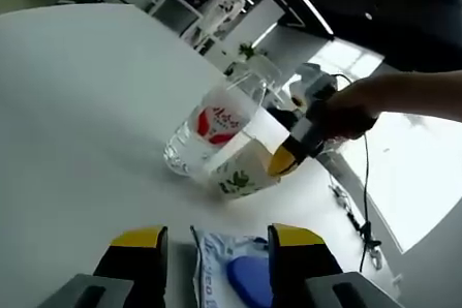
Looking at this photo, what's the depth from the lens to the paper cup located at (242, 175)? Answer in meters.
0.290
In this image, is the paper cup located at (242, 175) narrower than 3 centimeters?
nope
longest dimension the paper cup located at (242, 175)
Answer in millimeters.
90
